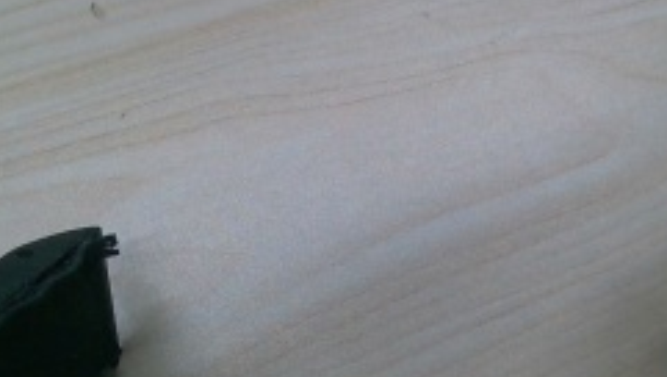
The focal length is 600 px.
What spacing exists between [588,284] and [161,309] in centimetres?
7.1

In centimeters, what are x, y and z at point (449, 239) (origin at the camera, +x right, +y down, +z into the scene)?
(2.0, 0.9, 10.4)

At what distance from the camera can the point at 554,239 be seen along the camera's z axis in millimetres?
103

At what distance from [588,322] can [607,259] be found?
0.01m

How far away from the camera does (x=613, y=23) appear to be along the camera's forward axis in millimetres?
128

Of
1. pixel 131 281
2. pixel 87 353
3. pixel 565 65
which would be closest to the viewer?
pixel 87 353

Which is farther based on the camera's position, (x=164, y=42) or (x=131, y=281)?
(x=164, y=42)

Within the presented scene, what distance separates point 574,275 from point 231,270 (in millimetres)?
58

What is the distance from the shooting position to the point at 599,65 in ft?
0.40

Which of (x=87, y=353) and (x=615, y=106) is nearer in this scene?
(x=87, y=353)

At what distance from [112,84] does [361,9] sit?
0.177 feet

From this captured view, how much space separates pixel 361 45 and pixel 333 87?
0.01m

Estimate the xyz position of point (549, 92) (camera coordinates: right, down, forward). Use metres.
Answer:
(0.043, -0.019, 0.119)

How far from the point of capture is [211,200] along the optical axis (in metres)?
0.11

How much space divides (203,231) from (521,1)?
0.275ft

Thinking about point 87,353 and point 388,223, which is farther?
point 388,223

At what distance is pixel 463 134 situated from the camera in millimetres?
115

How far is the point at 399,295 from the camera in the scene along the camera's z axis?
9.9 centimetres

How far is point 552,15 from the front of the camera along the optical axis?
0.13 metres

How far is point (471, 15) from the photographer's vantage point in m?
0.13

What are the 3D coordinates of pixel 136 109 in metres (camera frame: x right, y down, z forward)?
(-0.038, -0.015, 0.120)

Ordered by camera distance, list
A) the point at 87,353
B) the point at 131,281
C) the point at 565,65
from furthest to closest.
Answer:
the point at 565,65 > the point at 131,281 > the point at 87,353

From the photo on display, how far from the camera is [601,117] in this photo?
116 millimetres
